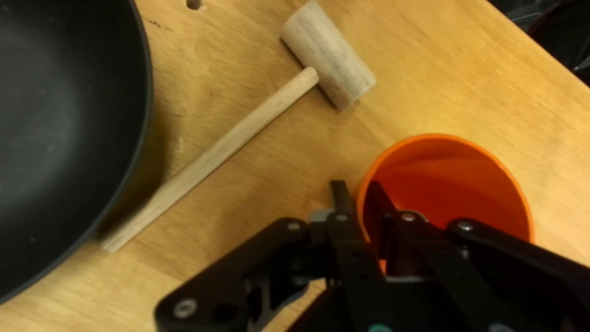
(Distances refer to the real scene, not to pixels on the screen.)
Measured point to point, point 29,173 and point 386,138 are eight inches apart.
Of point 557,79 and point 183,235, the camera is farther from point 557,79.
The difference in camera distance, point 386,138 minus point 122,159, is four inches.
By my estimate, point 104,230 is seven inches from the camera.
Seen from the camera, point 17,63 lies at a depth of seven inches.
